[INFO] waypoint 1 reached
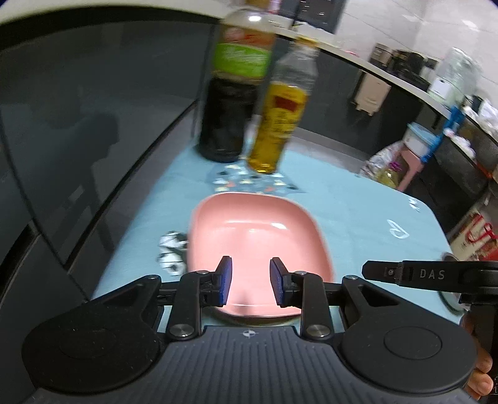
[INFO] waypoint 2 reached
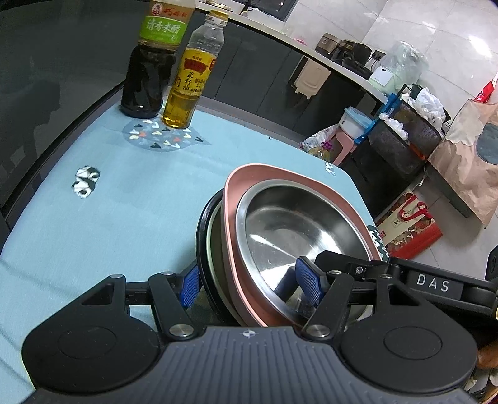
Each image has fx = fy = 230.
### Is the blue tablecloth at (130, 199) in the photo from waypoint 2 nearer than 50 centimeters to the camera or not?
Yes.

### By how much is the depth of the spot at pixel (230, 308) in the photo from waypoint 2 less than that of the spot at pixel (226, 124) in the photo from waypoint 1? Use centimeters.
19.5 centimeters.

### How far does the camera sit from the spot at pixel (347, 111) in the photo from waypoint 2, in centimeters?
Approx. 120.8 centimeters.

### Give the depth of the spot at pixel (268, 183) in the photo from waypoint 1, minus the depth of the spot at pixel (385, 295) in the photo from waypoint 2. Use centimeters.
27.6 centimeters.

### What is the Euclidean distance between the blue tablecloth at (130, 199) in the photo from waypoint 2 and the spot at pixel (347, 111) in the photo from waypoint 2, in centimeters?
Approx. 132.9 centimeters.

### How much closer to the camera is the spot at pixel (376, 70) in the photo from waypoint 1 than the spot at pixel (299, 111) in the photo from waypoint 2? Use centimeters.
49.7 centimeters.

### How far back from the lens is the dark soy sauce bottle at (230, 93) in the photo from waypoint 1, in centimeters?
Approx. 28.3 centimeters.

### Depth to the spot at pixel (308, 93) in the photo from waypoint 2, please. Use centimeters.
Approx. 146.2 centimeters.

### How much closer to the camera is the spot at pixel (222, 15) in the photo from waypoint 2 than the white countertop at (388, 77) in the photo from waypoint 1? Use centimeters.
90.9 centimeters.

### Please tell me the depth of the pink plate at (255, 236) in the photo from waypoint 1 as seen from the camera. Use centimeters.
Approx. 25.7 centimeters.

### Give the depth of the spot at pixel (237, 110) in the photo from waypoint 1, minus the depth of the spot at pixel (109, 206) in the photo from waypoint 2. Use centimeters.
7.6 centimeters.

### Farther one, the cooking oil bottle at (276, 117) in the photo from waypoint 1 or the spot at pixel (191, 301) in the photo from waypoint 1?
The cooking oil bottle at (276, 117) in the photo from waypoint 1.

